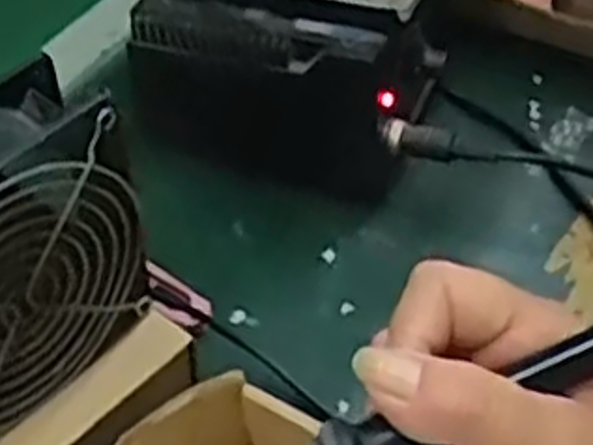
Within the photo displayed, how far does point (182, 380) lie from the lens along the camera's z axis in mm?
461

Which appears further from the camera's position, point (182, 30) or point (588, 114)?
point (588, 114)

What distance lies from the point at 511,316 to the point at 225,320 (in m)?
0.227

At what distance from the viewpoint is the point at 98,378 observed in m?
0.455

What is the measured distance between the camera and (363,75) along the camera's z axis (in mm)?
545

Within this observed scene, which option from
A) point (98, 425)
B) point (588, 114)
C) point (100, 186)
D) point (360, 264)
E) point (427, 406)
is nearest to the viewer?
point (427, 406)

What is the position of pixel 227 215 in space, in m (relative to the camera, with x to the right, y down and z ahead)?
(-0.036, -0.003, 0.585)

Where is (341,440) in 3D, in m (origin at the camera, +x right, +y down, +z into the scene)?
(0.013, 0.061, 0.323)

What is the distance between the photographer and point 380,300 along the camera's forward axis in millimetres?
546

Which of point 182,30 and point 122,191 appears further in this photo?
point 182,30

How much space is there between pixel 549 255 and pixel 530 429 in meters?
0.279

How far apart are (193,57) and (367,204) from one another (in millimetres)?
116

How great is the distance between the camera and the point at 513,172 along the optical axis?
0.573 metres

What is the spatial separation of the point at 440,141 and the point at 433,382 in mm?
271

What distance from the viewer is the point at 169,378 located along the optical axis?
46.0 cm

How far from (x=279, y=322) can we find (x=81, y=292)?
0.140m

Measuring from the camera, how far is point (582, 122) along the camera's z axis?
0.631m

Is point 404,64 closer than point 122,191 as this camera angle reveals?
No

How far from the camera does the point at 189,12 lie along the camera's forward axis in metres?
0.581

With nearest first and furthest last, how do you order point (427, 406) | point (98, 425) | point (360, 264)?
point (427, 406), point (98, 425), point (360, 264)

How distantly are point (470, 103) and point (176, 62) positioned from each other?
0.559 feet

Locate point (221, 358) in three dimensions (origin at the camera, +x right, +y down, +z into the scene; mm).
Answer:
(-34, 62, 516)

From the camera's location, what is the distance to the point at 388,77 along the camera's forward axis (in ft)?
1.854
